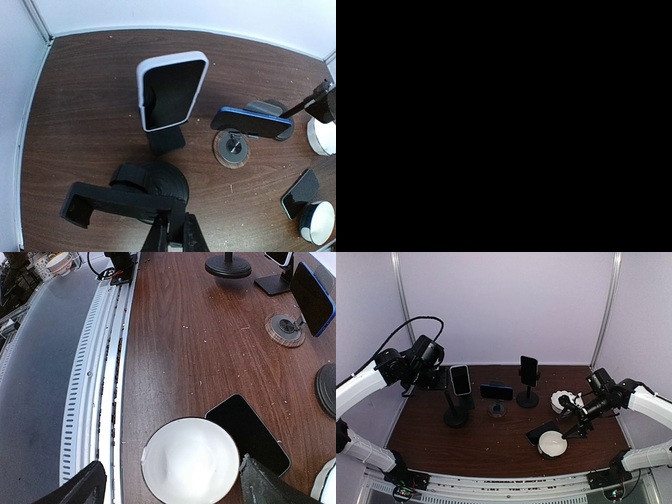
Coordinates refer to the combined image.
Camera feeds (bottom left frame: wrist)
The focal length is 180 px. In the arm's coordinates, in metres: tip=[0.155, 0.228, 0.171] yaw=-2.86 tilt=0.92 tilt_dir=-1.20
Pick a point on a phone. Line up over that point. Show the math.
Phone: at (250, 433)
Where the gripper would land: (185, 468)
Offset right in the image ~ 0.095 m
Offset up in the image ~ 0.042 m
Image right, in the arm's axes = (cos(yaw), sin(yaw)) = (cos(-2.86), sin(-2.86)) = (-0.961, -0.278)
Image up, in the arm's axes = (-sin(yaw), cos(yaw)) = (0.278, -0.961)
Move = offset right * image right + offset up * image up = 0.095 * (-0.961, -0.278) + 0.042 * (0.278, -0.961) = (-0.080, -0.067) m
New position = tip + move = (0.155, 0.228) + (-0.080, -0.067) = (0.075, 0.161) m
Distance to move = sqrt((-0.080)**2 + (-0.067)**2) = 0.104 m
Lined up before the move (within 0.02 m)? 0.104 >= 0.02, so no
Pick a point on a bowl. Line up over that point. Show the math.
Bowl: at (189, 462)
Where the gripper would land: (185, 468)
Offset right in the image ~ 0.005 m
Offset up in the image ~ 0.008 m
Image right, in the arm's axes = (cos(yaw), sin(yaw)) = (cos(-2.86), sin(-2.86)) = (-0.961, -0.278)
Image up, in the arm's axes = (-sin(yaw), cos(yaw)) = (0.278, -0.961)
Move = offset right * image right + offset up * image up = 0.005 * (-0.961, -0.278) + 0.008 * (0.278, -0.961) = (-0.003, -0.009) m
New position = tip + move = (0.155, 0.228) + (-0.003, -0.009) = (0.152, 0.219) m
Distance to move = sqrt((-0.003)**2 + (-0.009)**2) = 0.009 m
Lined up before the move (within 0.02 m)? 0.009 < 0.02, so yes
